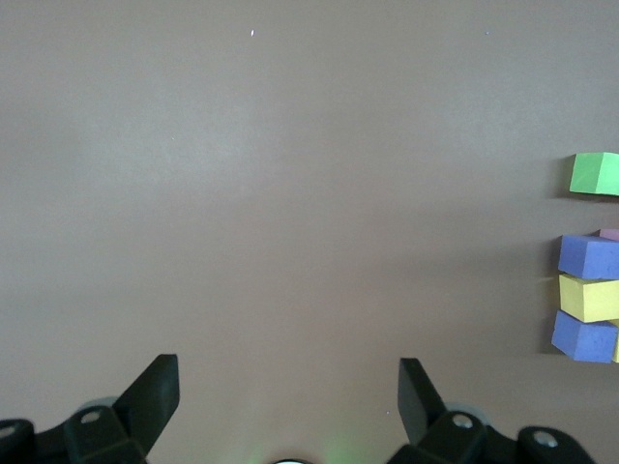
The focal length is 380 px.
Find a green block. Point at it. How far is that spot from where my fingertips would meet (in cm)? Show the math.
Where the fingertips would meet: at (289, 377), depth ≈ 16.4 cm
Green block: at (596, 169), depth ≈ 55.0 cm
Forward = object depth − fingertip depth = 55.0 − 16.4 = 38.6 cm
Right of the fingertips ≈ 43.0 cm
Down from the fingertips ≈ -16.1 cm
Straight-line distance = √(forward² + right² + down²) = √(38.6² + 43.0² + (-16.1)²) = 60.0 cm
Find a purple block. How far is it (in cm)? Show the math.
Pixel: (590, 342)
Edges: (579, 360), (588, 323)
Apparent span = √((588 − 579)² + (360 − 323)²) = 38 px
Real span ≈ 6.1 cm
Depth = focal length × real span ÷ apparent span = 380 × 6.1 ÷ 38 = 61.0 cm
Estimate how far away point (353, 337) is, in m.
0.661
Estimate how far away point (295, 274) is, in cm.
64.3
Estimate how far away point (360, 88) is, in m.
0.589
